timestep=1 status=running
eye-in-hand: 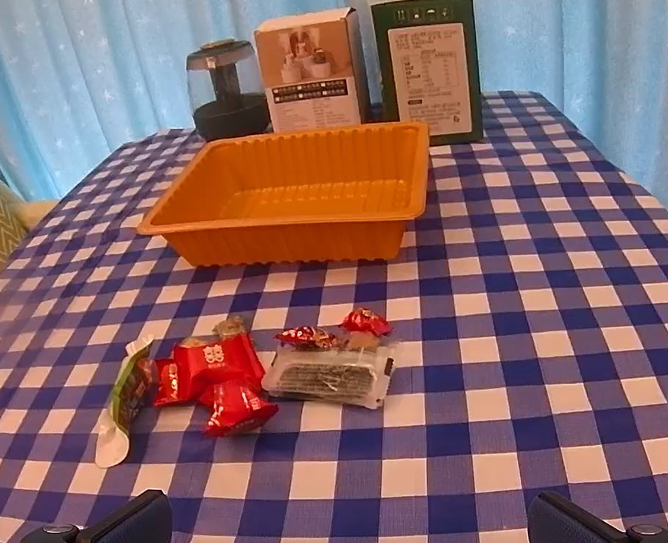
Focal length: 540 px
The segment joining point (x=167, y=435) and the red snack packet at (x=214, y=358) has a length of 6.6 cm.
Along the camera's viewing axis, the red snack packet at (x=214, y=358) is 39.0 cm out.
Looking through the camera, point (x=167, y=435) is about 36.7 cm away.
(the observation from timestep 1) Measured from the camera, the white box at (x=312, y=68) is 74.9 cm away.
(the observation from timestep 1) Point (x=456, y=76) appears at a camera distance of 66.2 cm.
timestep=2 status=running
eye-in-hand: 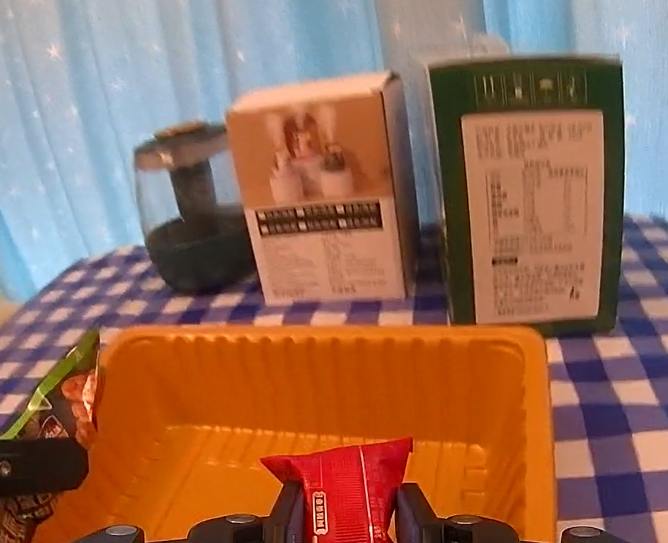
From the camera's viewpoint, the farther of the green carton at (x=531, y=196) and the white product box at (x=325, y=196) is the white product box.
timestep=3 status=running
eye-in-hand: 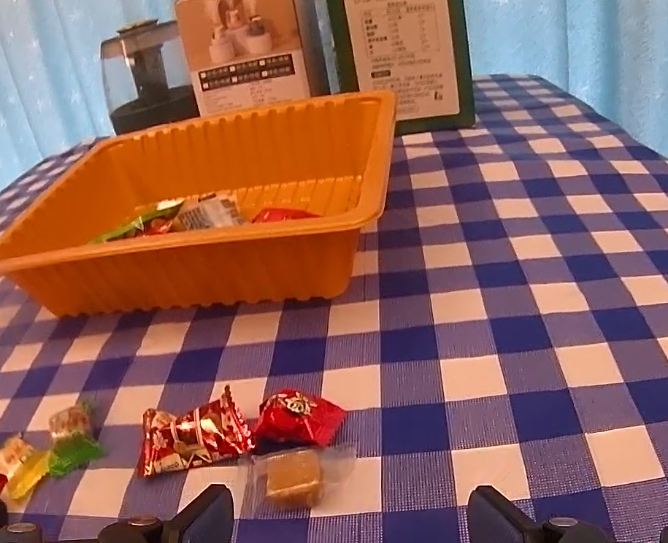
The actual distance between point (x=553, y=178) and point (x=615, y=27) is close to 49.9 cm.
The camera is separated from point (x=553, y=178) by 39.8 cm.
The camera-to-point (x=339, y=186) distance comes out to 43.0 cm.
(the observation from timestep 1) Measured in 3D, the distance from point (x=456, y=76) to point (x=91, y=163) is 111.8 cm.
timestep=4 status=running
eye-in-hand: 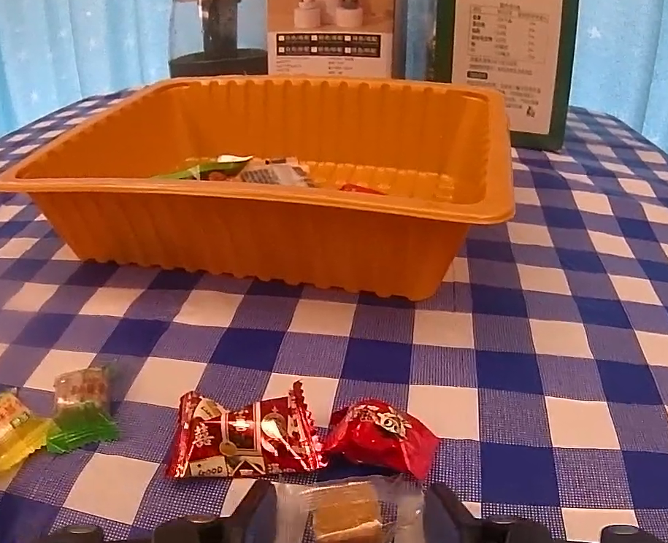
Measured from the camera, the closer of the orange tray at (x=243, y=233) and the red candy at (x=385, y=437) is the red candy.
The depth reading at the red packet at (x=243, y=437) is 17.1 cm.
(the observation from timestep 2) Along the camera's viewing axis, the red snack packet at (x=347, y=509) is 12.4 cm out.
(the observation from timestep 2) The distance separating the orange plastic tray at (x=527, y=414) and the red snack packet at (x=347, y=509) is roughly 13.0 cm.
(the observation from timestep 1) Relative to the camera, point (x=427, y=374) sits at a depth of 37.6 cm.
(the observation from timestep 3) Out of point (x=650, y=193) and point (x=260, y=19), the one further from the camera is point (x=260, y=19).
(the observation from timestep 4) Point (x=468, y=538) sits 8.7 cm from the camera.
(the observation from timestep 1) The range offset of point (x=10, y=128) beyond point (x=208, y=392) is 102.8 cm.
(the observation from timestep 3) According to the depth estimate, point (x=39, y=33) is 93.9 cm from the camera.
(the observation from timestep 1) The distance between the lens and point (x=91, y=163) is 141.3 cm.
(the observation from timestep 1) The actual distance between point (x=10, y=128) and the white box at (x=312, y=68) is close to 115.4 cm.
